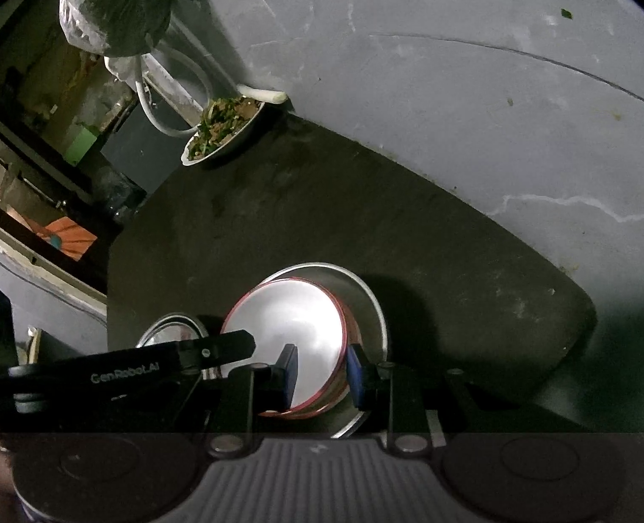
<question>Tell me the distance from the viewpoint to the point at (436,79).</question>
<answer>16 cm</answer>
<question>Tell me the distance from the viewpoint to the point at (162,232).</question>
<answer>49 cm</answer>
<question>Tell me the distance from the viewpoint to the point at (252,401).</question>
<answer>8 cm</answer>
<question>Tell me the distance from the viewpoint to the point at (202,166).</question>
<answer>54 cm</answer>
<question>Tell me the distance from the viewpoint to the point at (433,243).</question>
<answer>24 cm</answer>
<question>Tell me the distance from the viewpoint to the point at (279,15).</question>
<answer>23 cm</answer>
